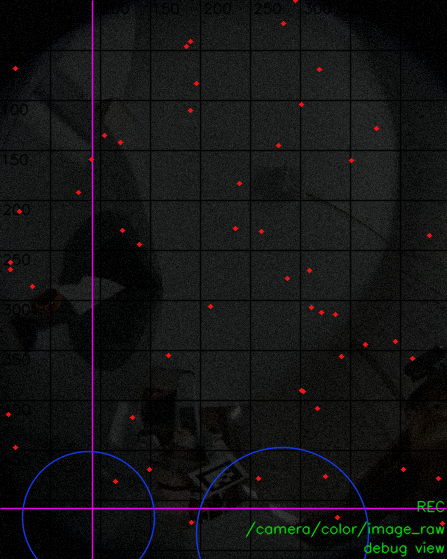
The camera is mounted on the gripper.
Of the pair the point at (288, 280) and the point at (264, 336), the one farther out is the point at (264, 336).
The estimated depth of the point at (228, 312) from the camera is 21 in.
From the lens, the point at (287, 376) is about 37 in away.
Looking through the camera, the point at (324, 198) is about 14 in away.
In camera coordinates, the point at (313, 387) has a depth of 48 in.
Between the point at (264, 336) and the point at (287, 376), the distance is 29 in.
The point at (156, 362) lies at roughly 26 in from the camera.
